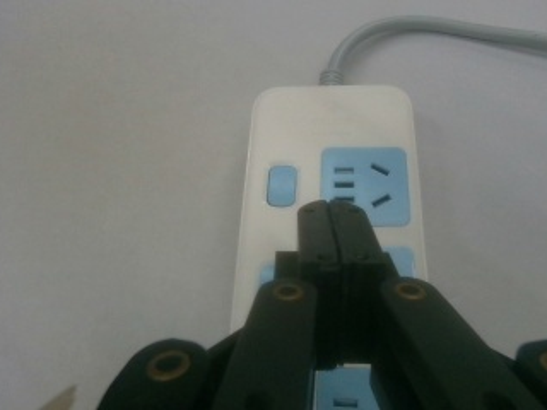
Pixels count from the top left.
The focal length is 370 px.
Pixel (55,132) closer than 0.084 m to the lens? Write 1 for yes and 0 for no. 0
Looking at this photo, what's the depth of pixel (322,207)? roughly 0.11 m
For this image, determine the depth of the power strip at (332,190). roughly 0.15 m
